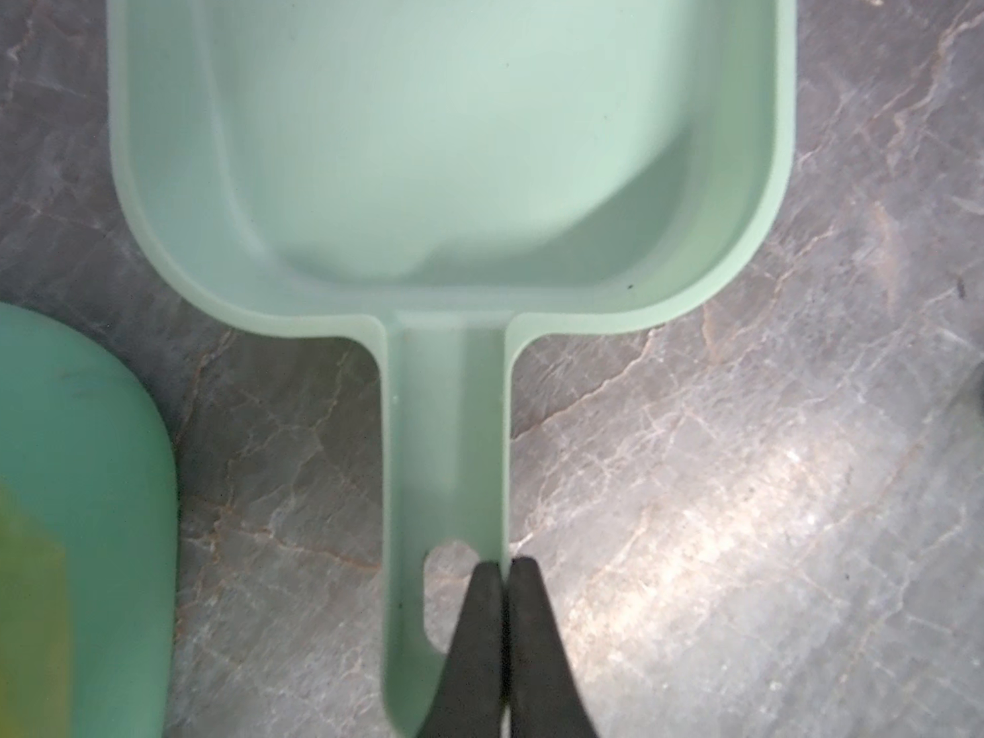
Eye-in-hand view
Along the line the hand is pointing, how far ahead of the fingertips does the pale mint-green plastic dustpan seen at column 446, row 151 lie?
0.066 m

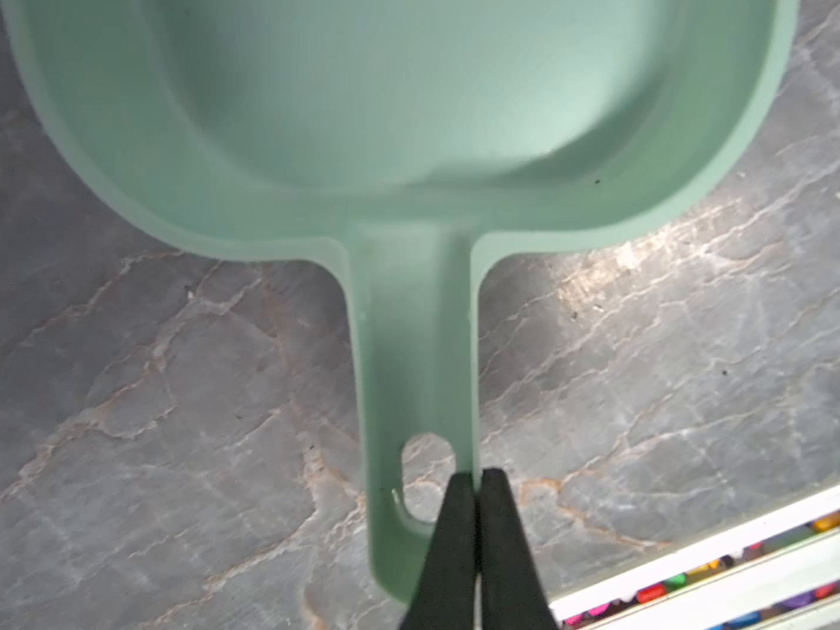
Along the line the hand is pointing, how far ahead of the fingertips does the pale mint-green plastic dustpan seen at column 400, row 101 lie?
0.049 m

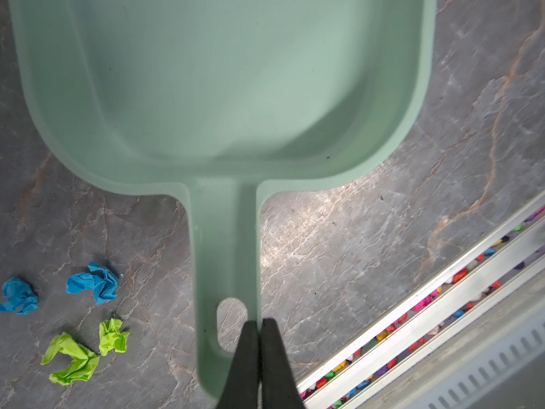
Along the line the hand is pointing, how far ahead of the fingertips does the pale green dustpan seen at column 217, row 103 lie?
0.059 m

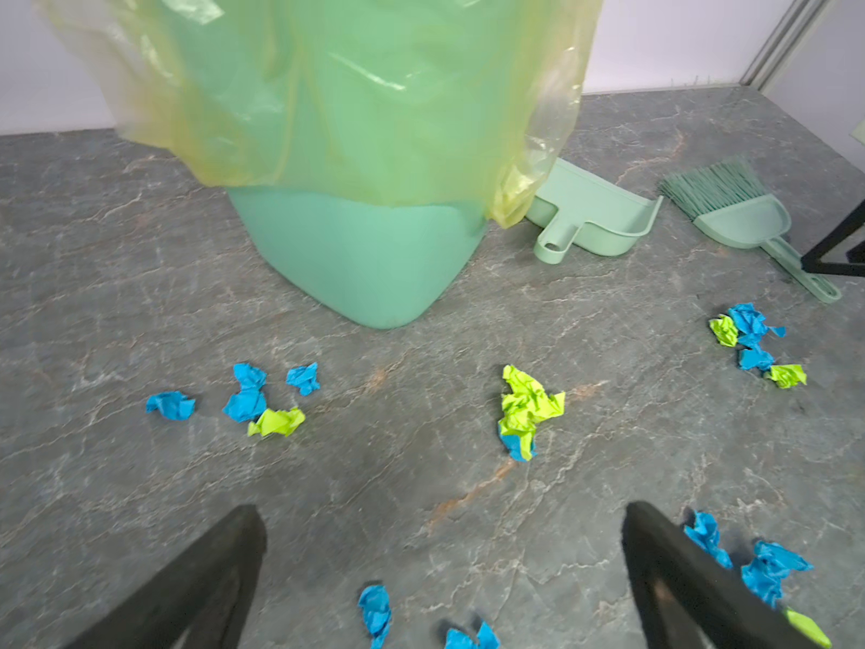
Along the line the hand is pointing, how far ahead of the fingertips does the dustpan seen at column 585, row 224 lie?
0.290 m

